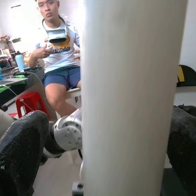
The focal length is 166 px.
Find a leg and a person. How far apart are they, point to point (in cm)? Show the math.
Leg: pixel (133, 98), depth: about 5.8 cm
Person: pixel (60, 61), depth: about 117.5 cm
Offset in the image plane: about 33.9 cm
Depth offset = 117.5 - 5.8 = 111.7 cm
Distance = sqrt(offset in the image plane^2 + depth offset^2) = sqrt(33.9^2 + 111.7^2) = 116.7 cm
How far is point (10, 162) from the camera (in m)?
0.061
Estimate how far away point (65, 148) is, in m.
0.302
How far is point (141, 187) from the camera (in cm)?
6.4
